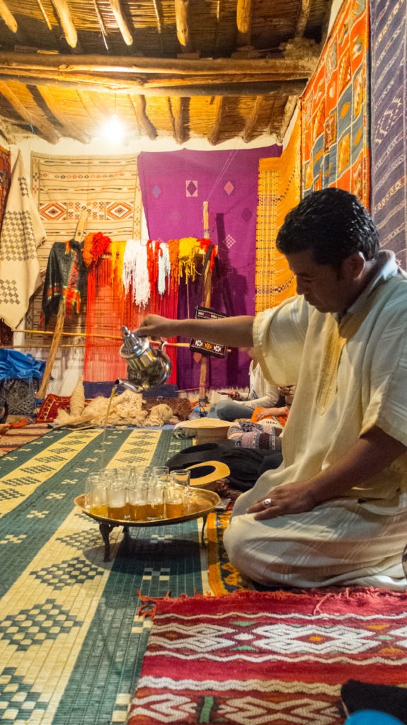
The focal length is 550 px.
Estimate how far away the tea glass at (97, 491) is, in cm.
201.2
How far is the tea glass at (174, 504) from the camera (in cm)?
199.3
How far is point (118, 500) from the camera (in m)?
1.974
